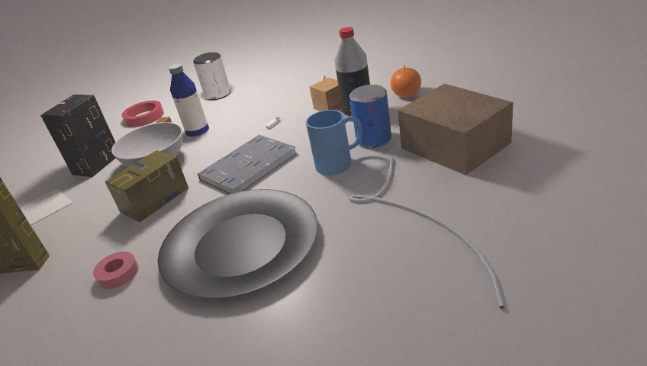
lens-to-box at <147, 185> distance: 96cm
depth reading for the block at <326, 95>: 118cm
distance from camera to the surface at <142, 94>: 152cm
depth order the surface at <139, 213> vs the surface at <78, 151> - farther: the surface at <78, 151>
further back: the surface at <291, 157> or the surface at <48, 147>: the surface at <48, 147>
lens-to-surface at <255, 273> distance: 79cm
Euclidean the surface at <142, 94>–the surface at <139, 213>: 67cm
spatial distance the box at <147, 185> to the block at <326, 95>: 45cm
